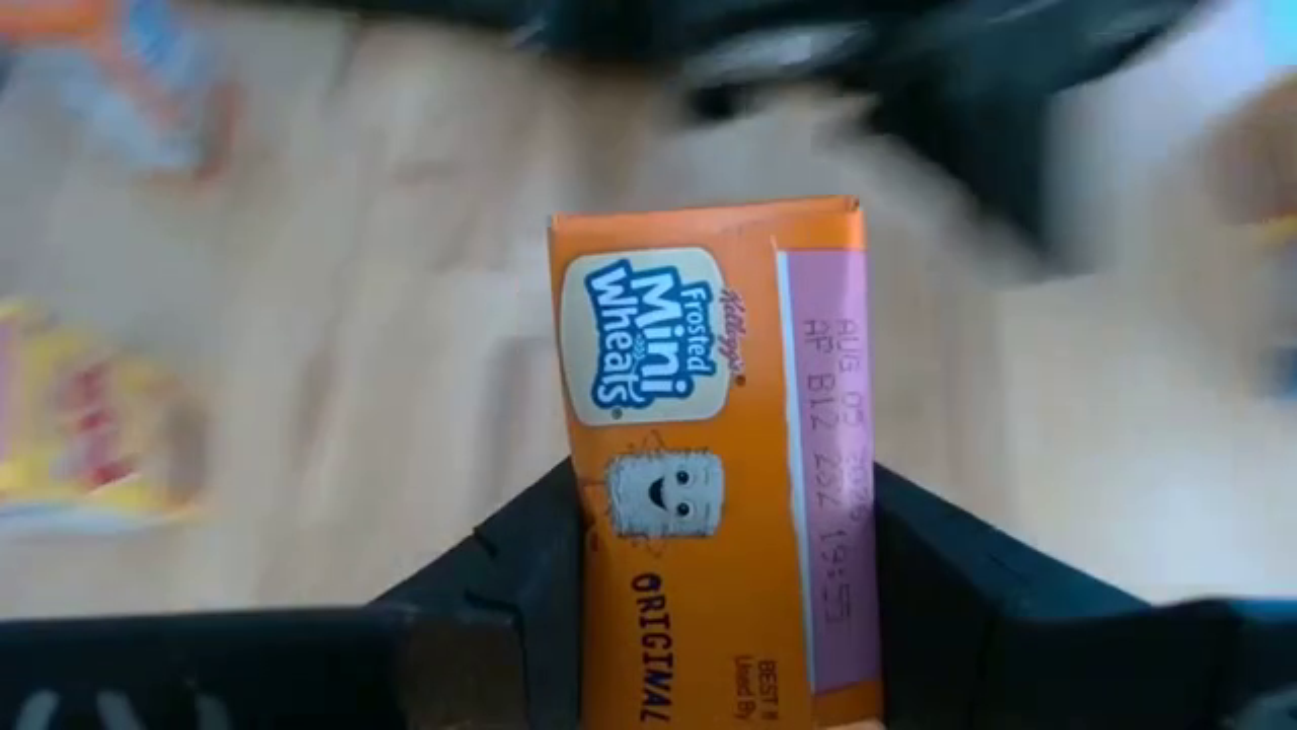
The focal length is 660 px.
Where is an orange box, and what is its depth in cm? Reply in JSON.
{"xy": [714, 321], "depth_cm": 7.7}
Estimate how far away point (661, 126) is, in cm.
45.4
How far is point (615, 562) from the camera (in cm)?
7.8
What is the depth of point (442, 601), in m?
0.059
